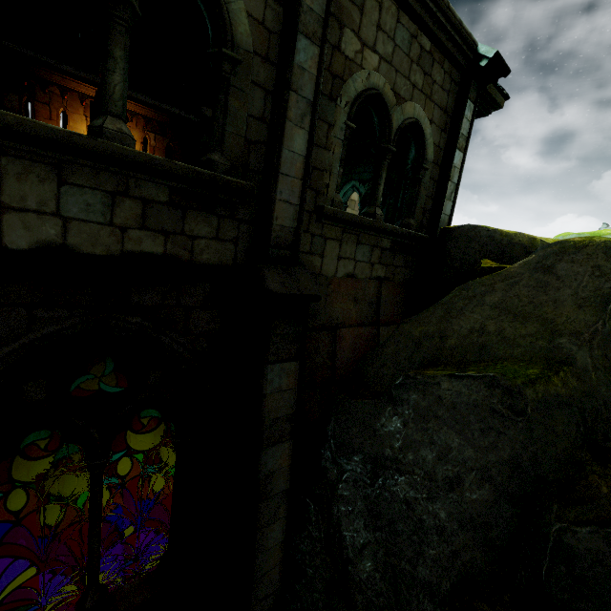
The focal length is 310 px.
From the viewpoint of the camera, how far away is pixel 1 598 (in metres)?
4.46

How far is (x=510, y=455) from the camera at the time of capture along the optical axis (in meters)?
3.02

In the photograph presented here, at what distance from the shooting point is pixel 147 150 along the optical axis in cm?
1305

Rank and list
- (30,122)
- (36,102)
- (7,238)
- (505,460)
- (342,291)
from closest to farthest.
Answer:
(30,122)
(7,238)
(505,460)
(342,291)
(36,102)

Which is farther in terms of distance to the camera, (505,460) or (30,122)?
(505,460)

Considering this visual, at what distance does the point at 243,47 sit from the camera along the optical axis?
321 cm

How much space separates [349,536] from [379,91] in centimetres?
630

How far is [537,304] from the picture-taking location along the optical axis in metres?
3.65

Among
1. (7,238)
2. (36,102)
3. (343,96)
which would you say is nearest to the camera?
(7,238)

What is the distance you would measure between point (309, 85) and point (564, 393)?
14.3ft

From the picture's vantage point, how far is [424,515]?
3.46 metres

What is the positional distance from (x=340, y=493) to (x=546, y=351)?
3.19 meters

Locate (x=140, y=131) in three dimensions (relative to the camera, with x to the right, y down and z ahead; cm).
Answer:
(-683, -722, 1266)

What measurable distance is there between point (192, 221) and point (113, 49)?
152 centimetres

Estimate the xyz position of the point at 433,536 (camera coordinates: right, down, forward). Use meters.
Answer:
(1.41, 2.54, 3.36)

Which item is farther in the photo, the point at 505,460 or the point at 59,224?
the point at 505,460

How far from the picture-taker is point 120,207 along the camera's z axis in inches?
113

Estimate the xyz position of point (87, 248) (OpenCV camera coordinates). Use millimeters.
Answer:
(-1986, -517, 2781)

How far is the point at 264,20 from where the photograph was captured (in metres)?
3.29

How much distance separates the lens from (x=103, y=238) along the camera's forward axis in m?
2.84

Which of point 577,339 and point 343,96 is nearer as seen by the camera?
point 577,339

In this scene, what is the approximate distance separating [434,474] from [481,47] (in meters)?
6.91

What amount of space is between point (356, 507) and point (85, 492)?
19.3 ft
